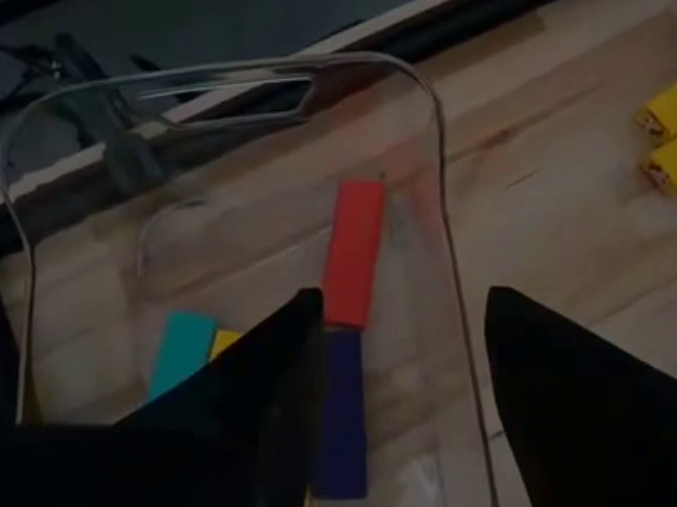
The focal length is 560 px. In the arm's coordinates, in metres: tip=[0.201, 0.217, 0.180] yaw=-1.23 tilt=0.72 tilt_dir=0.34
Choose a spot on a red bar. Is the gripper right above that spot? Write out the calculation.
Red bar: pixel (355, 254)
Spot straight below the gripper: (384, 392)
Offset right in the image ≈ -0.015 m
Offset up in the image ≈ 0.066 m
Image right, in the arm's axes = (cos(yaw), sin(yaw)) = (cos(-1.23), sin(-1.23)) = (0.334, -0.942)
Image up, in the arm's axes = (-sin(yaw), cos(yaw)) = (0.942, 0.334)
Move = offset right × image right + offset up × image up = -0.015 × (0.334, -0.942) + 0.066 × (0.942, 0.334) = (0.057, 0.036) m
Target = tip + move = (0.201, 0.217) + (0.057, 0.036) = (0.258, 0.253) m
Length of the move = √(0.057² + 0.036²) = 0.067 m
Lined up (within 0.02 m)? 0.067 ≥ 0.02, so no
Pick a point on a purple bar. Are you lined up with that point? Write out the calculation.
Purple bar: pixel (343, 425)
Spot straight below the gripper: (384, 392)
Offset right in the image ≈ -0.021 m
Offset up in the image ≈ -0.016 m
Image right, in the arm's axes = (cos(yaw), sin(yaw)) = (cos(-1.23), sin(-1.23)) = (0.334, -0.942)
Image up, in the arm's axes = (-sin(yaw), cos(yaw)) = (0.942, 0.334)
Move = offset right × image right + offset up × image up = -0.021 × (0.334, -0.942) + (-0.016) × (0.942, 0.334) = (-0.022, 0.014) m
Target = tip + move = (0.201, 0.217) + (-0.022, 0.014) = (0.179, 0.231) m
Length of the move = √((-0.022)² + 0.014²) = 0.026 m
Lined up (within 0.02 m)? 0.026 ≥ 0.02, so no
